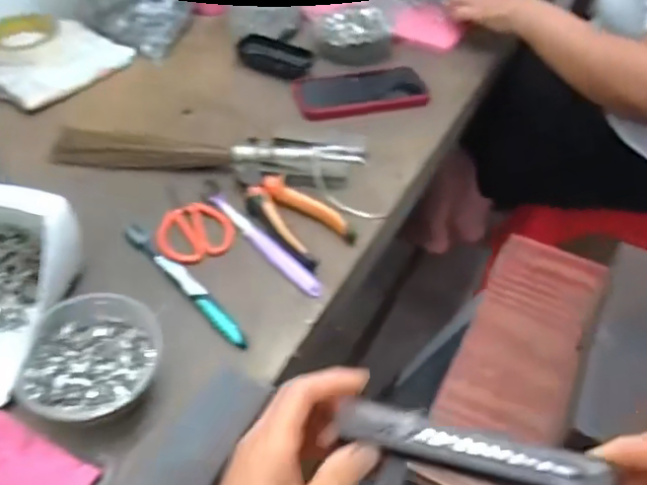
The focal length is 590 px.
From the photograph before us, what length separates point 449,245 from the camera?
4.218 ft

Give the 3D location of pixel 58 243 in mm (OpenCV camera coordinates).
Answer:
(-221, 1, 484)

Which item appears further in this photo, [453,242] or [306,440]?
[453,242]

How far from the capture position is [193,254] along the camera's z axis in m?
0.56

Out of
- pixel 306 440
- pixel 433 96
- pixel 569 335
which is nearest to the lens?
pixel 306 440

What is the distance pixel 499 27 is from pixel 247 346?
1.921 ft

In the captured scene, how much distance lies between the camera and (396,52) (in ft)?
2.69

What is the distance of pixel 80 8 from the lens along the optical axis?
797 millimetres

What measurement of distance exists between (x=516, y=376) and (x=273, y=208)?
0.896 ft

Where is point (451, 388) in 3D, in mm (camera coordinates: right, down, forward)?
(111, 128, 523)

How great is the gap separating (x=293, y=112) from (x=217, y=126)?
96mm

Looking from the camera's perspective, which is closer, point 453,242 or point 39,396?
point 39,396

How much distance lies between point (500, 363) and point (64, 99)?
59.6cm

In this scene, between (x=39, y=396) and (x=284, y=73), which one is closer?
(x=39, y=396)

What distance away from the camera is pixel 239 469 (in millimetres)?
322

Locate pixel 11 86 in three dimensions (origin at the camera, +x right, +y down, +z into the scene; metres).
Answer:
(-0.384, -0.192, 0.710)

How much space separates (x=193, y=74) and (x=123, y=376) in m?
0.48

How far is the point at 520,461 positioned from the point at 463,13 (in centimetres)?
68.1

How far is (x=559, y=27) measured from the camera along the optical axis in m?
0.78

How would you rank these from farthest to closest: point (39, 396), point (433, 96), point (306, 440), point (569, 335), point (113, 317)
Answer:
point (433, 96), point (569, 335), point (113, 317), point (39, 396), point (306, 440)

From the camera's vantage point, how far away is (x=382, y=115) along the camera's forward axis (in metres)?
0.72

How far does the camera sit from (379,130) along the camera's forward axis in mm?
694

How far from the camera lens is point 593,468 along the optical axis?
0.32m
